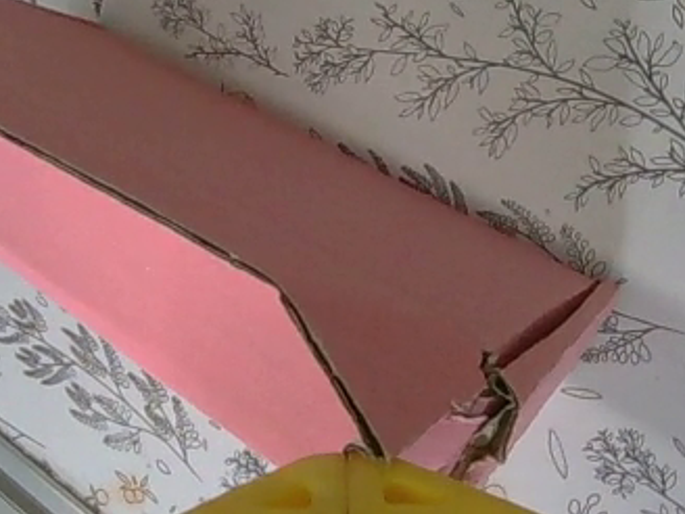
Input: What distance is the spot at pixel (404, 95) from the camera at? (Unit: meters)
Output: Close to 0.245 meters.
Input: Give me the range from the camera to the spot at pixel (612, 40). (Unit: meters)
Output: It's 0.220 meters away.
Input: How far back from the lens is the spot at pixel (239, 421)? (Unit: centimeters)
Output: Close to 11.2 centimeters.
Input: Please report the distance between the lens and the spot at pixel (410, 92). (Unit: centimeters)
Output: It's roughly 24.5 centimeters from the lens.
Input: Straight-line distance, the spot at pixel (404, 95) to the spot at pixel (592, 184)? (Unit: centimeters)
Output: 6.2 centimeters
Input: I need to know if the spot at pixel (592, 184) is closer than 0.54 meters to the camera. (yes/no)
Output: yes
